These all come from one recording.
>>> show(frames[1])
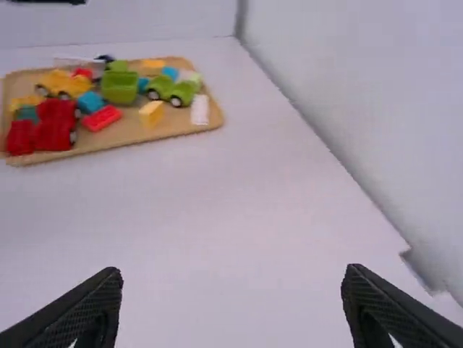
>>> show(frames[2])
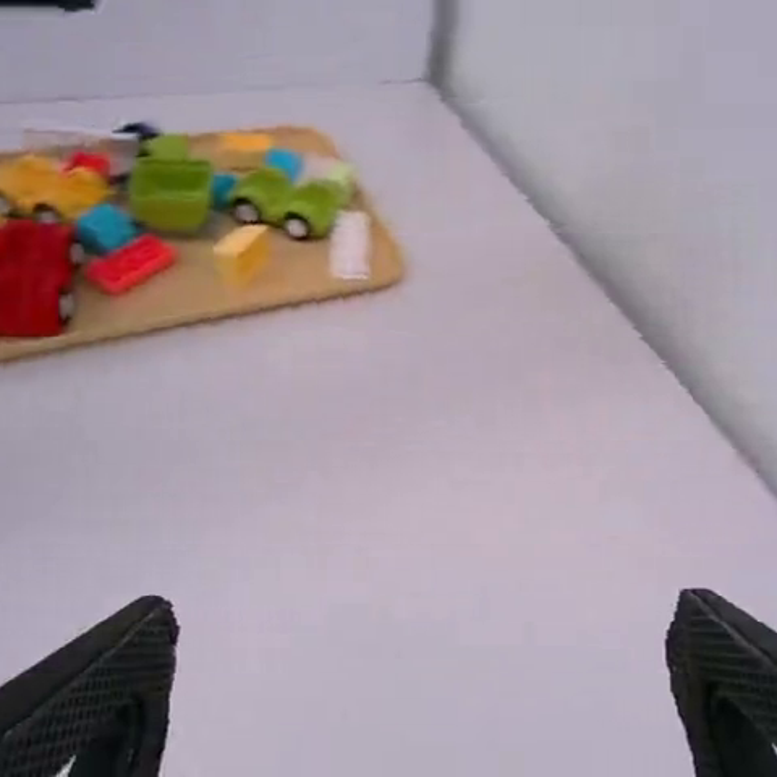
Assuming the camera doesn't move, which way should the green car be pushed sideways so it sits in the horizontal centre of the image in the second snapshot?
right
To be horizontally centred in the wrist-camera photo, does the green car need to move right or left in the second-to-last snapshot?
right
